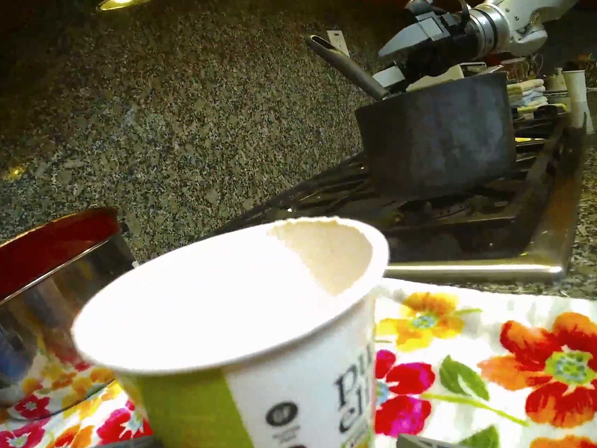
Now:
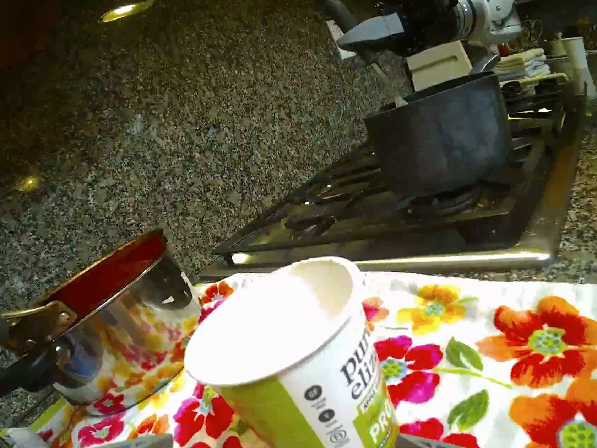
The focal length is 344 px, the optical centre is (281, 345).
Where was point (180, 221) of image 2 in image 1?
[150, 214]
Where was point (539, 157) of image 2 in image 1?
[544, 168]
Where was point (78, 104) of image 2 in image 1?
[54, 79]
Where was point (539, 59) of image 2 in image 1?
[538, 90]
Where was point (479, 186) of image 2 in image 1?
[477, 194]
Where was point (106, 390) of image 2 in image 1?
[29, 392]
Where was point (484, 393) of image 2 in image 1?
[491, 431]
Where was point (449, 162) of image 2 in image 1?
[447, 162]
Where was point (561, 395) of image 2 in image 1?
[594, 439]
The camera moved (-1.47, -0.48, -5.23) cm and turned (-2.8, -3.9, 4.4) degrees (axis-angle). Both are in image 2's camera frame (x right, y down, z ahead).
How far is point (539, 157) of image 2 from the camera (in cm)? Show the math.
Same point in image 1: (544, 168)
Lens distortion: too large to triangulate
Depth ≈ 31.6 cm
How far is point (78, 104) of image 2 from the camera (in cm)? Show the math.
Same point in image 1: (54, 79)
Lens distortion: too large to triangulate
Depth ≈ 47.5 cm
